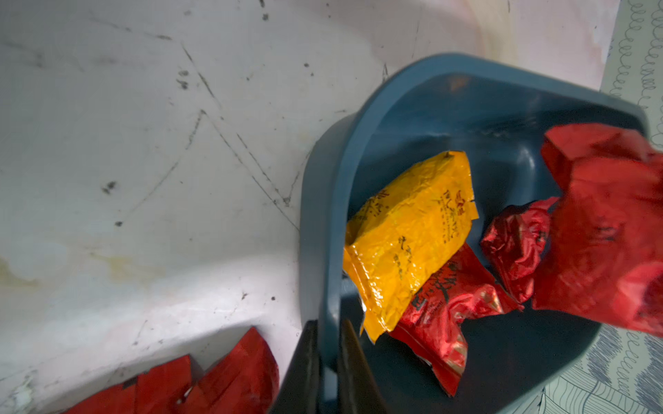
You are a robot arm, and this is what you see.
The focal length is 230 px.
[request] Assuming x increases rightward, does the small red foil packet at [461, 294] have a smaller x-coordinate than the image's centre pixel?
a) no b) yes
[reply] a
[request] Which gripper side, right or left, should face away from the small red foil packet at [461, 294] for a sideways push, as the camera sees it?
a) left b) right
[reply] a
